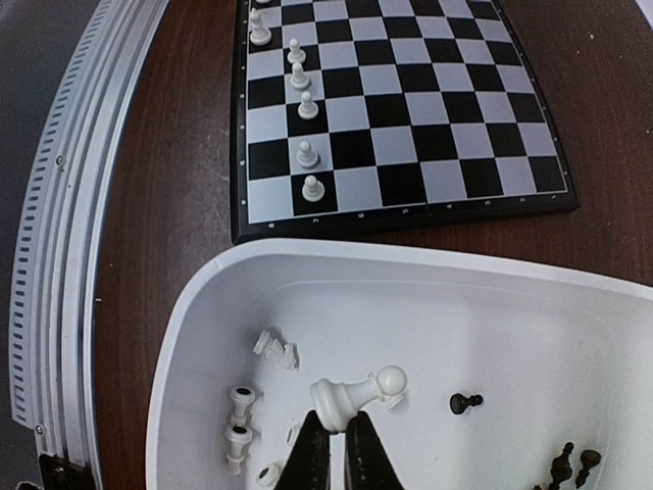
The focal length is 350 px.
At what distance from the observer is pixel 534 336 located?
0.754ft

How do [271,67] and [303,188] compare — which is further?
[271,67]

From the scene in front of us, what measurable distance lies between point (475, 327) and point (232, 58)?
0.32 m

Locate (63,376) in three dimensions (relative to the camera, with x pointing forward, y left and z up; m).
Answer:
(0.235, 0.246, -0.123)

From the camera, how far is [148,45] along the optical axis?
30.3 cm

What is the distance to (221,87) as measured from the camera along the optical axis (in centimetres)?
28.5

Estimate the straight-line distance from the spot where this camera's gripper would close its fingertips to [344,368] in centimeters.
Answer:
14.4

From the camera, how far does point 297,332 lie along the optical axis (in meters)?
0.24

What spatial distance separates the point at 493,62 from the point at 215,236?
0.29 meters

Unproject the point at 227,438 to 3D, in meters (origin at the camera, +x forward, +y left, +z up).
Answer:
(0.213, 0.075, -0.140)

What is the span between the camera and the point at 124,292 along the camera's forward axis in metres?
0.25

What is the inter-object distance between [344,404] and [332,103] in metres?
0.23

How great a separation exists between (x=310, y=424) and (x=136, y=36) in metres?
0.42

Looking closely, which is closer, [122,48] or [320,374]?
[320,374]

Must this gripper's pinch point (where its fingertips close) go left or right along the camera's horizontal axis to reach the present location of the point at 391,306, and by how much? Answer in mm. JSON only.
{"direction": "right", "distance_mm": 40}

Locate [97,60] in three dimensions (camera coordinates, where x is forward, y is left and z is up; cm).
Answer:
(30.1, 27.3, 21.2)

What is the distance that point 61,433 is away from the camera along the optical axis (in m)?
0.22

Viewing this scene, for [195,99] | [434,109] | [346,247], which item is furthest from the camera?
[195,99]

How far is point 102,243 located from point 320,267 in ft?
0.68

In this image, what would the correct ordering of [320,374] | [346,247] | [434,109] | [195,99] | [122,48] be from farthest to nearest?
1. [122,48]
2. [195,99]
3. [434,109]
4. [320,374]
5. [346,247]

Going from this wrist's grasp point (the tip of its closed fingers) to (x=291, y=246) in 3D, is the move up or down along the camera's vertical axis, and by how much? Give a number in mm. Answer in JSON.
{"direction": "up", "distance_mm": 53}

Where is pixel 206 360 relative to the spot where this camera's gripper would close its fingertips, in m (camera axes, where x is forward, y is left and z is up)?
(0.105, 0.079, -0.019)

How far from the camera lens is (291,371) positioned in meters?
0.23

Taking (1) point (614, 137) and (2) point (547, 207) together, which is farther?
(1) point (614, 137)

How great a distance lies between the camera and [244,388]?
227mm

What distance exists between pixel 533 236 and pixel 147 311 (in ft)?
1.04

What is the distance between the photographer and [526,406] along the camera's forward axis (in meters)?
0.22
